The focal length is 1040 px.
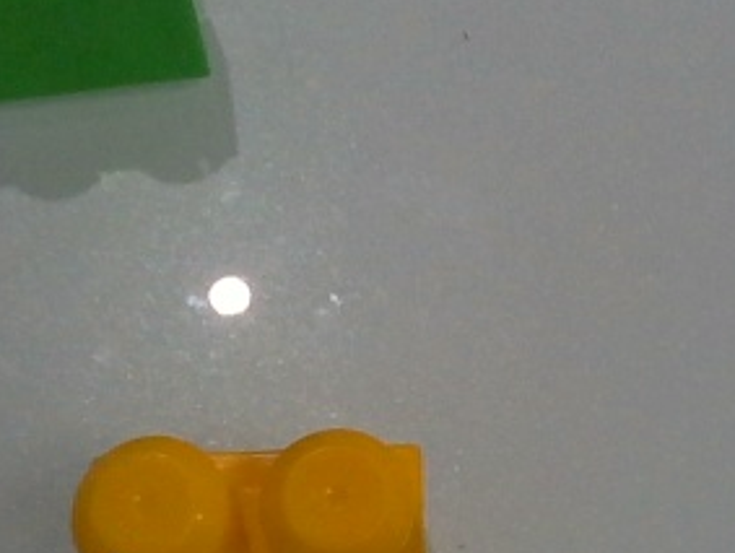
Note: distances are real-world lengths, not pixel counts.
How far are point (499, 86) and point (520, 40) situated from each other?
0.060 ft

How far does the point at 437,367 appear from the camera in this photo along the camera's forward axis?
0.821ft

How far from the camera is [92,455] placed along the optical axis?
9.50 inches

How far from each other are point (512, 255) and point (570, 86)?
0.058 metres

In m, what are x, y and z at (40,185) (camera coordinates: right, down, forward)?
(-0.085, -0.023, 0.277)

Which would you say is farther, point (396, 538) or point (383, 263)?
point (383, 263)

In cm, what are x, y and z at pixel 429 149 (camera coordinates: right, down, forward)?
(1.7, -3.4, 28.1)

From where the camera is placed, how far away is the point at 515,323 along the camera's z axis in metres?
0.256

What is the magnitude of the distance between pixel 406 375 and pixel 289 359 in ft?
0.093

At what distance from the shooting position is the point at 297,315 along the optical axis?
25.8cm

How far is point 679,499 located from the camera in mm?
234

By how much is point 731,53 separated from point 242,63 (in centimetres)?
14.0

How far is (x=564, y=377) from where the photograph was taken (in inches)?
9.78

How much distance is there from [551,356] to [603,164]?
60 millimetres

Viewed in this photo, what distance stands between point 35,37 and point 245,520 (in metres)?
0.145

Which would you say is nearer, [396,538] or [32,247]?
[396,538]

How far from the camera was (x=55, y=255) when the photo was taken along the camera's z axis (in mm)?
267

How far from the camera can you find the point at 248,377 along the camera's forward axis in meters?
0.250

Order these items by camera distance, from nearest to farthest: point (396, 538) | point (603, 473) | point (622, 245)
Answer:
point (396, 538) < point (603, 473) < point (622, 245)

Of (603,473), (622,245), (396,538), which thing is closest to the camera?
(396,538)

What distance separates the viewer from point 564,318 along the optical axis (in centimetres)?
25.6

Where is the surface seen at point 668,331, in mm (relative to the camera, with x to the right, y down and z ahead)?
(75, 14, 254)
